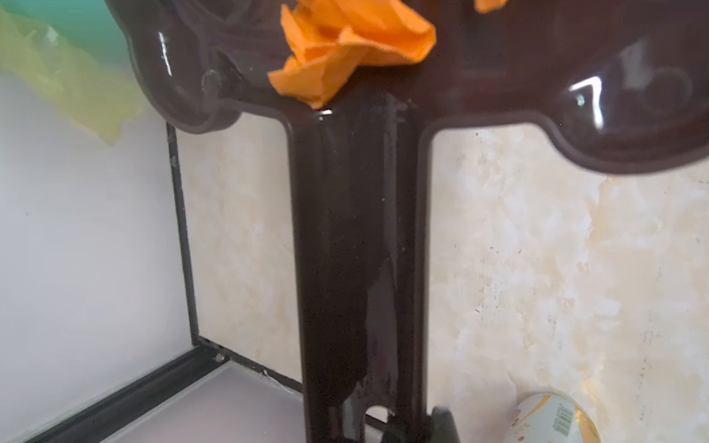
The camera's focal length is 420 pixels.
farther target (the spot at (332, 94), the spot at (176, 112)) = the spot at (176, 112)
the spot at (246, 321) minus the spot at (397, 147) depth = 0.461 m
less depth (the spot at (696, 45) vs the spot at (512, 325)) = the spot at (696, 45)
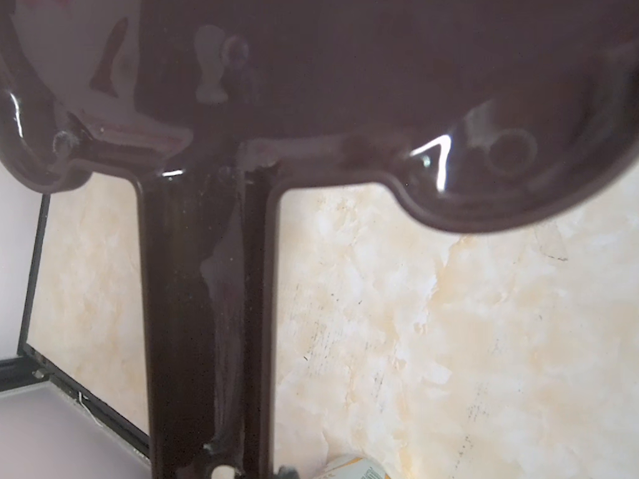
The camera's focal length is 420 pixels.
farther target (the spot at (495, 327), the spot at (122, 353)) = the spot at (122, 353)
less depth (the spot at (517, 466) vs the spot at (5, 203)) = the spot at (517, 466)
